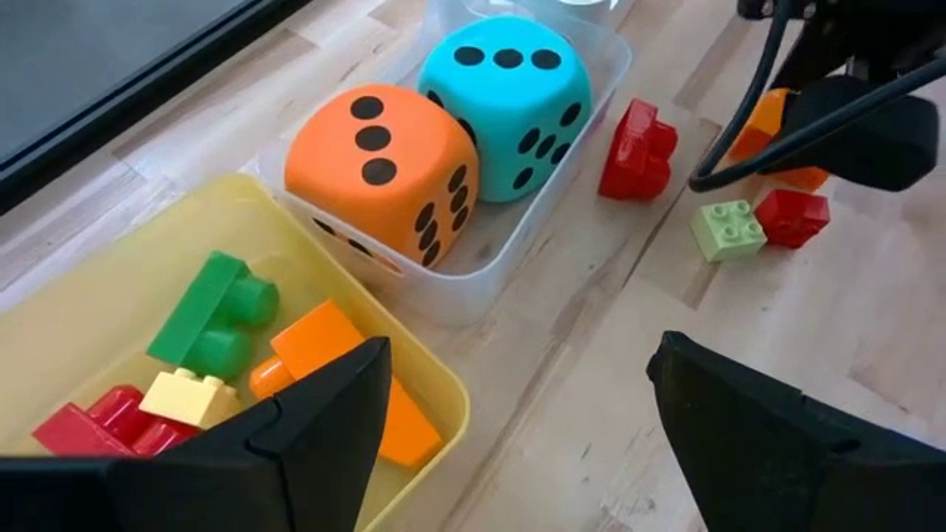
**Question:** Would the yellow tray located at (77, 331) sit on the left once the photo is rotated through 180 degrees?
A) no B) yes
**Answer:** A

**Question:** Would swinging the camera left bring the larger red block located at (110, 430) closer to the middle of the image?
A) yes B) no
**Answer:** A

**Question:** If paint floods the photo upward from the bottom, does the orange block located at (322, 334) stay clear of it longer than the larger red block located at (110, 430)?
A) no B) yes
**Answer:** B

**Question:** If the orange block located at (322, 334) were pushed sideways until it fit snugly against the larger red block located at (110, 430), which way would it travel in the photo, left or right?
A) left B) right
**Answer:** A

